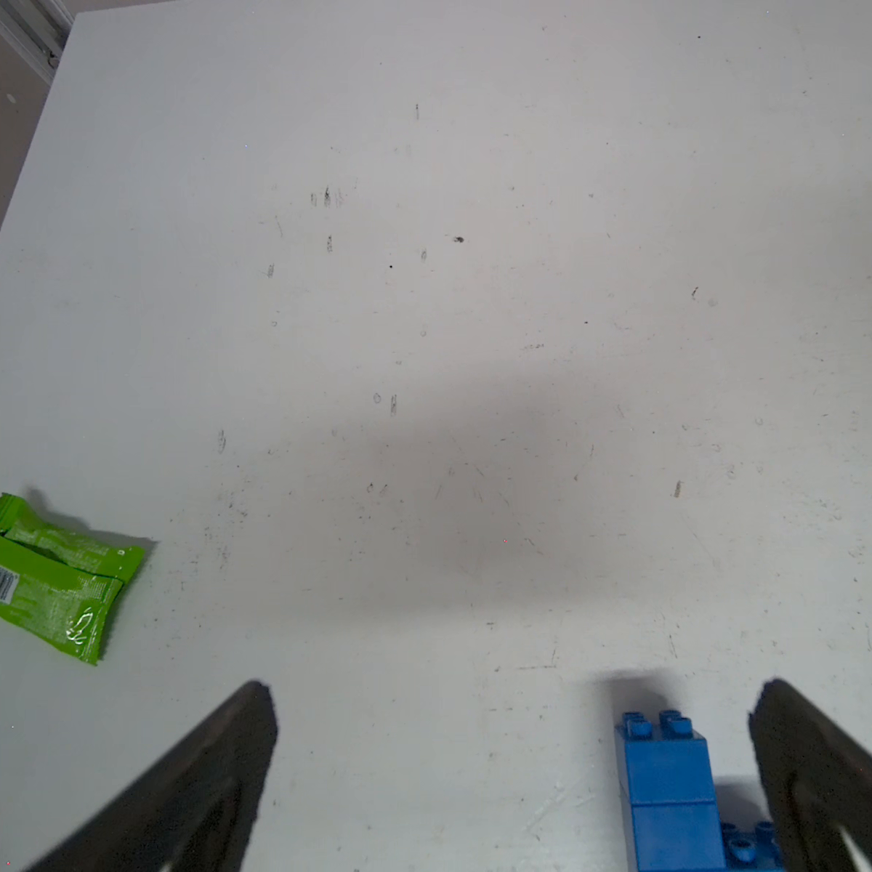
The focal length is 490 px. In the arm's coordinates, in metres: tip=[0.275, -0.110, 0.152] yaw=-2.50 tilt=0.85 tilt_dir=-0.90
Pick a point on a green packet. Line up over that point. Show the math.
Green packet: pixel (41, 573)
Going straight down, the gripper lands at: (524, 663)
Offset right in the picture ~ -0.238 m
Offset up in the picture ~ 0.039 m
Picture right, in the arm's axes = (cos(yaw), sin(yaw)) = (cos(-2.50), sin(-2.50)) = (-0.801, -0.598)
Picture up, in the arm's axes = (-sin(yaw), cos(yaw)) = (0.598, -0.801)
Move = offset right * picture right + offset up * picture up = -0.238 * (-0.801, -0.598) + 0.039 * (0.598, -0.801) = (0.214, 0.111) m
Goal = tip + move = (0.275, -0.110) + (0.214, 0.111) = (0.489, 0.001) m
Length of the move = sqrt(0.214**2 + 0.111**2) = 0.241 m
Lined up before moving (within 0.02 m)? 0.241 >= 0.02, so no
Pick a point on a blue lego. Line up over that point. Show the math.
Blue lego: pixel (680, 837)
Going straight down, the gripper lands at: (524, 663)
Offset right in the picture ~ 0.056 m
Offset up in the picture ~ -0.053 m
Picture right, in the arm's axes = (cos(yaw), sin(yaw)) = (cos(-2.50), sin(-2.50)) = (-0.801, -0.598)
Picture up, in the arm's axes = (-sin(yaw), cos(yaw)) = (0.598, -0.801)
Move = offset right * picture right + offset up * picture up = 0.056 * (-0.801, -0.598) + (-0.053) * (0.598, -0.801) = (-0.077, 0.009) m
Goal = tip + move = (0.275, -0.110) + (-0.077, 0.009) = (0.198, -0.101) m
Length of the move = sqrt((-0.077)**2 + 0.009**2) = 0.078 m
Lined up before moving (within 0.02 m)? 0.078 >= 0.02, so no
